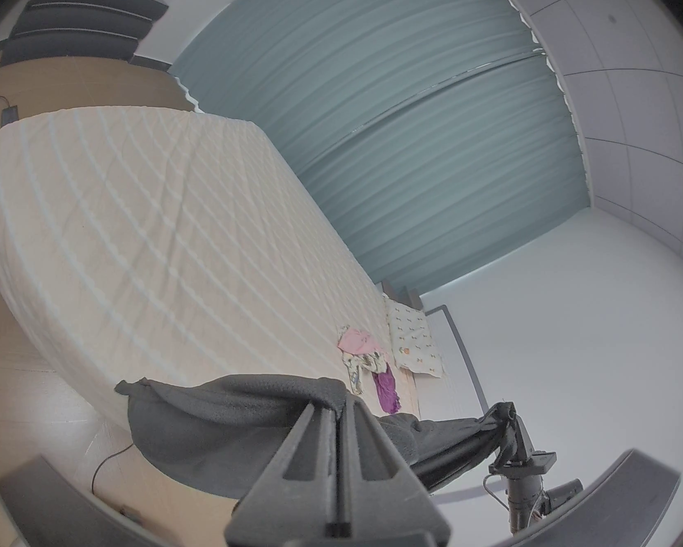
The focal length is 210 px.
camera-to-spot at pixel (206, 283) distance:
0.44m
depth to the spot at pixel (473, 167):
1.52m
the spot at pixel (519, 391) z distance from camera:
0.92m
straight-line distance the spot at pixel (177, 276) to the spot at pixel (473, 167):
2.04m
